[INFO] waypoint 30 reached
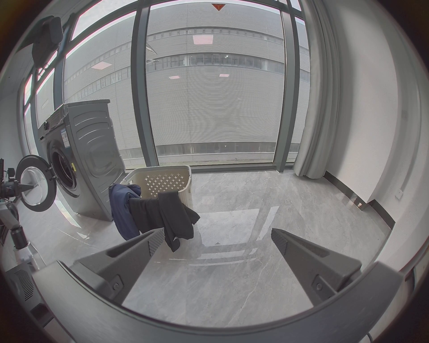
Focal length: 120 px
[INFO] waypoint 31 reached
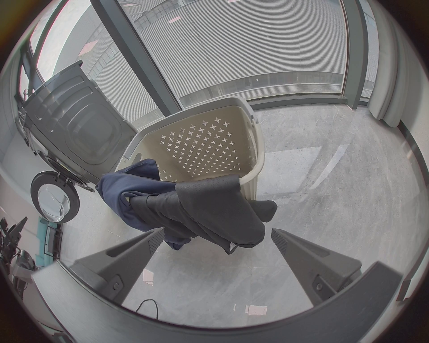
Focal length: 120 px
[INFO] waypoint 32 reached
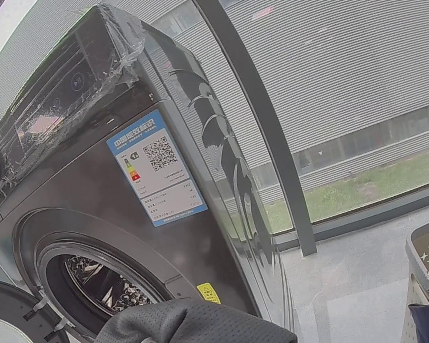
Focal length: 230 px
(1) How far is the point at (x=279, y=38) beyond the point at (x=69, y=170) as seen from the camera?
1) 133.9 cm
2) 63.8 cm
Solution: 2) 63.8 cm
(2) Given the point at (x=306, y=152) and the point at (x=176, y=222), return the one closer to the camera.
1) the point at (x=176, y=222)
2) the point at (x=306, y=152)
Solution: 1) the point at (x=176, y=222)
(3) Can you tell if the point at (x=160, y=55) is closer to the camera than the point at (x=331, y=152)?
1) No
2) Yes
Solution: 2) Yes
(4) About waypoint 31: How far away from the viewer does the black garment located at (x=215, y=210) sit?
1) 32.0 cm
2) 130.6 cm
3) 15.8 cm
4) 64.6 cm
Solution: 3) 15.8 cm
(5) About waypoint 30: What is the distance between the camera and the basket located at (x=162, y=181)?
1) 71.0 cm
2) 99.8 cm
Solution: 1) 71.0 cm
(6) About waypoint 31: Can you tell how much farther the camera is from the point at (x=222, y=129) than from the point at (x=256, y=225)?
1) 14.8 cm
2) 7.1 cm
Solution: 1) 14.8 cm
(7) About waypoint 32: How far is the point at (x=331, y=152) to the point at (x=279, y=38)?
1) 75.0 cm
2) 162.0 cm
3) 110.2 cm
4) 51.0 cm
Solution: 4) 51.0 cm
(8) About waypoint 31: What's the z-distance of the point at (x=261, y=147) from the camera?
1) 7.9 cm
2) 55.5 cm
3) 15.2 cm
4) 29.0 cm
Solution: 3) 15.2 cm
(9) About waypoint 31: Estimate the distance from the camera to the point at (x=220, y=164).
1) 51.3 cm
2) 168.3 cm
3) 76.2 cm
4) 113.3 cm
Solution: 1) 51.3 cm
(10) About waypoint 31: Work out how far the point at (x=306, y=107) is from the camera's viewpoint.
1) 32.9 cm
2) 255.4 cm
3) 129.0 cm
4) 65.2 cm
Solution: 4) 65.2 cm
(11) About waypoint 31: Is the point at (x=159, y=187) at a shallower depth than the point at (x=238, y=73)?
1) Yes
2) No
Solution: 1) Yes
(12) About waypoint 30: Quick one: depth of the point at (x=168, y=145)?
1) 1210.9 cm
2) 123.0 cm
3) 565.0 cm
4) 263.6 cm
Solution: 2) 123.0 cm
